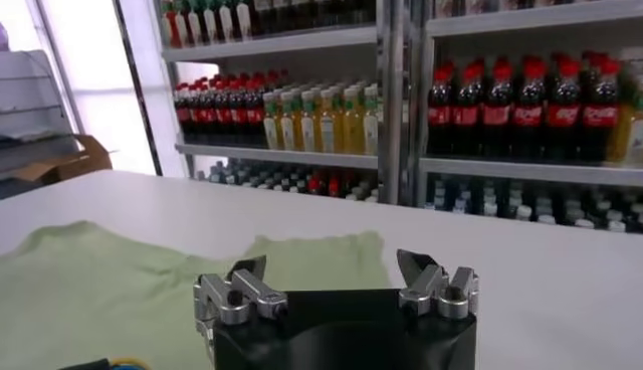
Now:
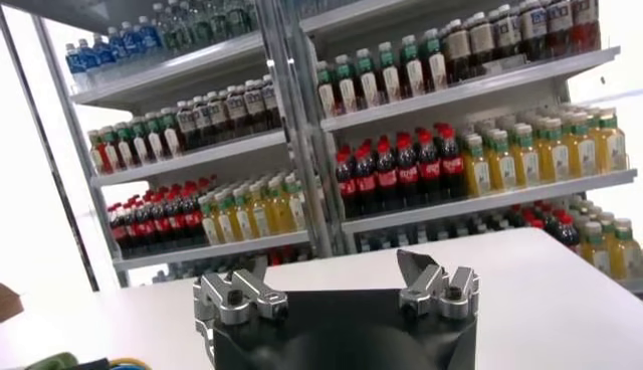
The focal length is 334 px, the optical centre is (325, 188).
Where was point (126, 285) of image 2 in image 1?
[190, 166]
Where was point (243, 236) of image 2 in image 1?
[304, 147]
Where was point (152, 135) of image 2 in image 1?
[223, 9]
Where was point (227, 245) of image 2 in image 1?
[286, 153]
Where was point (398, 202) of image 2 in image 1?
[501, 148]
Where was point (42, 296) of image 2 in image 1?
[125, 157]
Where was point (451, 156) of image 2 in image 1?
[602, 102]
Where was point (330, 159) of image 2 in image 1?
[424, 75]
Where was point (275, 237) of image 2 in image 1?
[339, 156]
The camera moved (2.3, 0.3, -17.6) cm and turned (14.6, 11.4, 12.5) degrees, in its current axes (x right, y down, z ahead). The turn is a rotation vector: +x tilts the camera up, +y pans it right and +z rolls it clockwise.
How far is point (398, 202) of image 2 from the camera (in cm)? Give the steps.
Match in image 1: (501, 148)
Lens distortion: small
Corrected for the turn = (501, 148) rotated by (-14.6, -11.4, -12.5) degrees = (420, 206)
Disparity in x = 420 - 398 = 22 px
Pixels from centre = 420 - 325 = 95 px
Depth = (focal length * move right - pixels from centre * move ahead) / disparity = (334 * 2.3 - 95 * (-17.6)) / 22 = (768.2 - (-1672)) / 22 = 2440.2 / 22 = 110.9 cm
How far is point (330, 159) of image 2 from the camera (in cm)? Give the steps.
Match in image 1: (424, 75)
Lens distortion: small
Corrected for the turn = (424, 75) rotated by (-14.6, -11.4, -12.5) degrees = (336, 156)
Disparity in x = 336 - 330 = 6 px, too small to triangulate
Depth by eye ~ 117.0 cm
